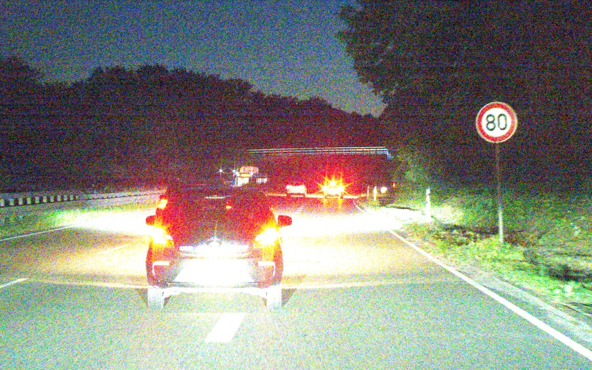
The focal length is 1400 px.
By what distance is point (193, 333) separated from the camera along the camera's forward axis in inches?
565

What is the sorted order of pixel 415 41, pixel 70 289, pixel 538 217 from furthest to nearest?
pixel 415 41 → pixel 538 217 → pixel 70 289

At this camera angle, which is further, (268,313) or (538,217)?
(538,217)

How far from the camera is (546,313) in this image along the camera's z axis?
16.7 m

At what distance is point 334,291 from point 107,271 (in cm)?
563

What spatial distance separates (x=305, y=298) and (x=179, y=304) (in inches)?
143

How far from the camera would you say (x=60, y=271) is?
24.2m

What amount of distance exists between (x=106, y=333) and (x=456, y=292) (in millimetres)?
6918

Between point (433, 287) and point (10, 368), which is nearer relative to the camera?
point (10, 368)

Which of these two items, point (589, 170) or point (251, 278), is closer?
point (251, 278)

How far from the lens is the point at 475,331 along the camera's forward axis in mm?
14639

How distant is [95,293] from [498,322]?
6.11 metres

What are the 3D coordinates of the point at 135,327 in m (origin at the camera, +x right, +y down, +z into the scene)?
(-1.71, 1.51, 14.83)

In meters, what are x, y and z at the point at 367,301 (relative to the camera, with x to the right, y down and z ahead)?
(0.94, 1.52, 18.36)

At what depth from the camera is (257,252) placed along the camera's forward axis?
15418 millimetres

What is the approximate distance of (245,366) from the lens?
11.8 meters

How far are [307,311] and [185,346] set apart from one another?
3915 millimetres

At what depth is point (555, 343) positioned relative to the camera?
44.5 feet

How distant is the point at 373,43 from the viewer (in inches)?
1785

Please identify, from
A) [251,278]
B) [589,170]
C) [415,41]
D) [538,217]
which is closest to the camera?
[251,278]

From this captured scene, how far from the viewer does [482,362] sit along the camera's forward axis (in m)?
12.2

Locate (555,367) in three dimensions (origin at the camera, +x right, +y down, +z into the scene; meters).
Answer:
(2.18, 1.53, 11.77)

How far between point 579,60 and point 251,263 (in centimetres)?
2179
